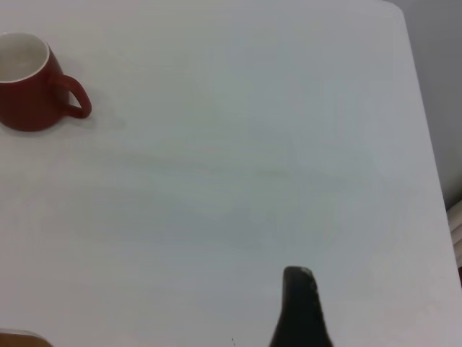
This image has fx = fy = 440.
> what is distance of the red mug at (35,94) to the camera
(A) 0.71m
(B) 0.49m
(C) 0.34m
B
